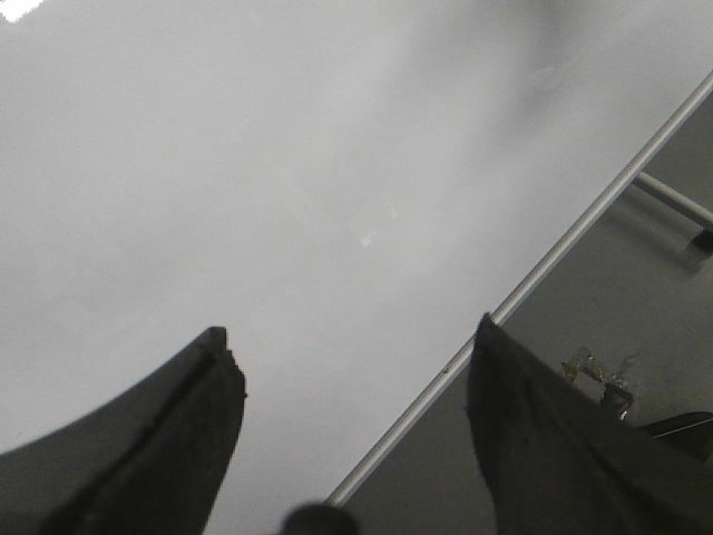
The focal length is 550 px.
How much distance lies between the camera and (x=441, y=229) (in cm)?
40.1

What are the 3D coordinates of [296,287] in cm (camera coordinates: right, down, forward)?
(-3.8, 2.7, 35.0)

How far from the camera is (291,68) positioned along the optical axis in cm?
30.5

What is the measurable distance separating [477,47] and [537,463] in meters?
0.324

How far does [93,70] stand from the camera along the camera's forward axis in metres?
0.256

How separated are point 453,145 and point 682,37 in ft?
0.871

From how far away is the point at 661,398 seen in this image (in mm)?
1003

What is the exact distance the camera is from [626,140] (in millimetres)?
487

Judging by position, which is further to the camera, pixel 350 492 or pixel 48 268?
pixel 350 492

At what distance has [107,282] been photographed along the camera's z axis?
11.36 inches

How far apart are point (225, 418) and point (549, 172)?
391mm

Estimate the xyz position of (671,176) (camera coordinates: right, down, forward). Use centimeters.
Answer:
(65.6, -14.2, 115.8)

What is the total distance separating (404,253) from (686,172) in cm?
101.8

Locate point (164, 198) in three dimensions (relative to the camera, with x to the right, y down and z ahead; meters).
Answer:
(-0.102, -0.024, 0.290)

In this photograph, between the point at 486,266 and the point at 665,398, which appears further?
the point at 665,398

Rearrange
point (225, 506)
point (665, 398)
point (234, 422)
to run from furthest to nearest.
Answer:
point (665, 398)
point (225, 506)
point (234, 422)

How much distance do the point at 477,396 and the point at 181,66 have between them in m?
0.228

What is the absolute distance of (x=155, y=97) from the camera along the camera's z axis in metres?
0.273

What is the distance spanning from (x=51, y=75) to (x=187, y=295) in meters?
0.130

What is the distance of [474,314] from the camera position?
1.468 ft

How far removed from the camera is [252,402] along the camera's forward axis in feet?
1.177

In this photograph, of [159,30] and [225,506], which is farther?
[225,506]

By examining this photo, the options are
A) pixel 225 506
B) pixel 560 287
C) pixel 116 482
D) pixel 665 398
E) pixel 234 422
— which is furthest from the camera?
pixel 560 287
